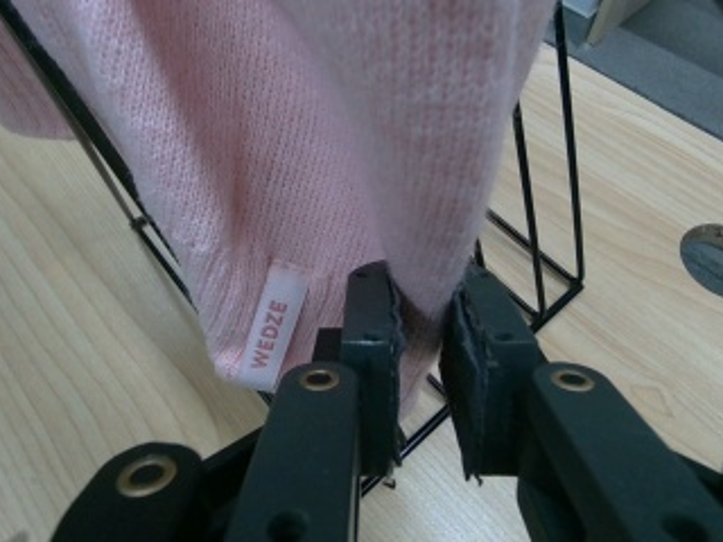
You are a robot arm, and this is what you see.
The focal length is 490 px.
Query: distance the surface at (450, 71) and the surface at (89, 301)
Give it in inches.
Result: Roughly 9.9 inches.
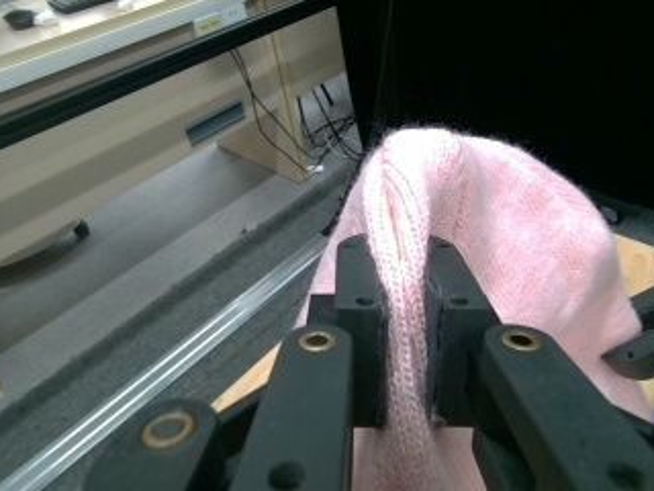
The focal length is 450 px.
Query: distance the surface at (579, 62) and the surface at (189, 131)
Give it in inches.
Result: Roughly 43.4 inches.
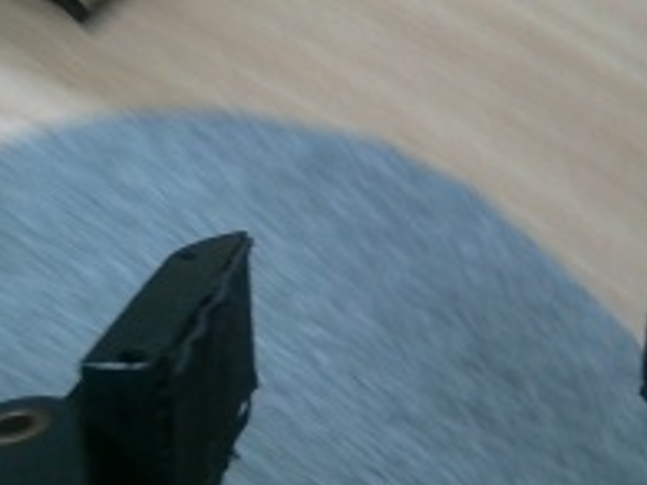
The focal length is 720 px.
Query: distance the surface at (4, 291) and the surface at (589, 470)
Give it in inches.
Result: Roughly 5.2 inches.
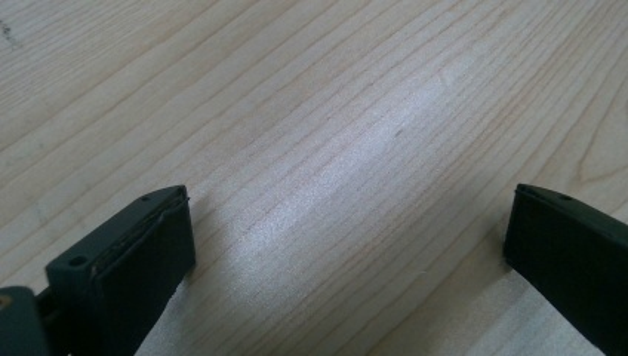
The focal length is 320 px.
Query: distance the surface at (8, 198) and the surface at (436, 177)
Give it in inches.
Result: Roughly 5.4 inches.
